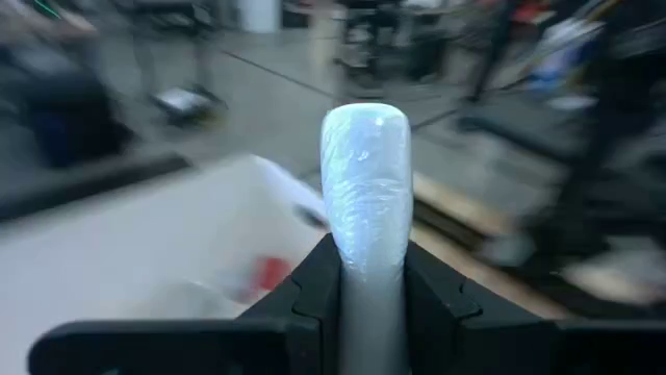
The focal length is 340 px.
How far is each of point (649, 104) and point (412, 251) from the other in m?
0.546

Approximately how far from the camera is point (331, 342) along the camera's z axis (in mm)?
72

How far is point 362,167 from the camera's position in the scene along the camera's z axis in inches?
3.56

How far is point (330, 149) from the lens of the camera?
0.308 ft

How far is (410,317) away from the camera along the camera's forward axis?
0.286ft

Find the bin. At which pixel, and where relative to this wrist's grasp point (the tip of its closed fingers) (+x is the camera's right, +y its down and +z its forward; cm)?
[156, 240], offset (-24.5, 4.5, 32.8)

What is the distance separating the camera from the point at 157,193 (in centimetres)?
41.1

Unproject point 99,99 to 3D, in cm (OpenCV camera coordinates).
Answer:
(-155.4, -60.3, 219.0)

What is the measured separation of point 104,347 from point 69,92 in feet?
8.737

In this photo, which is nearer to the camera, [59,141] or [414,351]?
[414,351]

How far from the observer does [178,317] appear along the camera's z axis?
0.484 m

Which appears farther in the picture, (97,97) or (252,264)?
(97,97)

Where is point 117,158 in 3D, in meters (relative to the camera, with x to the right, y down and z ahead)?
(-1.526, -0.227, 2.330)

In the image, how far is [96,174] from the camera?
2159 mm

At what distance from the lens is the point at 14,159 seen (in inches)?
86.86

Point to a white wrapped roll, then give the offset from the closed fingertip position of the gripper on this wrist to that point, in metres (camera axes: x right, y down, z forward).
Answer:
[363, 178], offset (-0.003, -0.022, -0.019)

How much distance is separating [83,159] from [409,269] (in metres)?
2.773

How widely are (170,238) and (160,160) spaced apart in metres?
2.152

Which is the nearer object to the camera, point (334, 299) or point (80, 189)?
point (334, 299)
